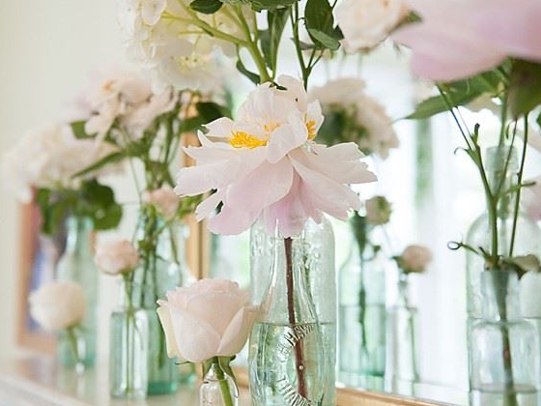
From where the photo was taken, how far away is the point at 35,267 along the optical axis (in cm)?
264

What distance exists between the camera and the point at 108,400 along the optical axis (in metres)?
1.26

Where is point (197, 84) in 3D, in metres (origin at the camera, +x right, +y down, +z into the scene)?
(-0.10, -0.16, 1.09)

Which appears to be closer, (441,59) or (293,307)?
(441,59)

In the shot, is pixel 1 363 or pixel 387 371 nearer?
pixel 387 371

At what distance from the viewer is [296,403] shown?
90 cm

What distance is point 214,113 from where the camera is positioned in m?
1.27

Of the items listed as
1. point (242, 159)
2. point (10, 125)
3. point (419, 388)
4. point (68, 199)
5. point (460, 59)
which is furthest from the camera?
point (10, 125)

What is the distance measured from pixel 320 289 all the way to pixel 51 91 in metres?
1.83

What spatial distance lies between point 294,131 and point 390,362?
594 mm

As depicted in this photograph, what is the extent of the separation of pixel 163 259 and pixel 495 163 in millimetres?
581

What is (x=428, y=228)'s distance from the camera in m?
1.32

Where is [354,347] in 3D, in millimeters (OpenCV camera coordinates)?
(131, 226, 1285)

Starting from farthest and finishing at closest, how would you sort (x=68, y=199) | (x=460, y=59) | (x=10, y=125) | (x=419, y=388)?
(x=10, y=125), (x=68, y=199), (x=419, y=388), (x=460, y=59)

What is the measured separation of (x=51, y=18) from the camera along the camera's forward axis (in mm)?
2637

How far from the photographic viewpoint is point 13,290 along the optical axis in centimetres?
292

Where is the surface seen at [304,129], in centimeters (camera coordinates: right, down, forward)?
(3, -7, 79)

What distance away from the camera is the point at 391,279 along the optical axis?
51.6 inches

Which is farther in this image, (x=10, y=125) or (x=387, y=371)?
(x=10, y=125)

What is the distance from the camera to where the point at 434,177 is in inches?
52.4

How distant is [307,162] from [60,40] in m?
1.91

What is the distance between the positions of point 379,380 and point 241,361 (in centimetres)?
37

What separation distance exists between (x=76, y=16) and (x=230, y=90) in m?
0.95
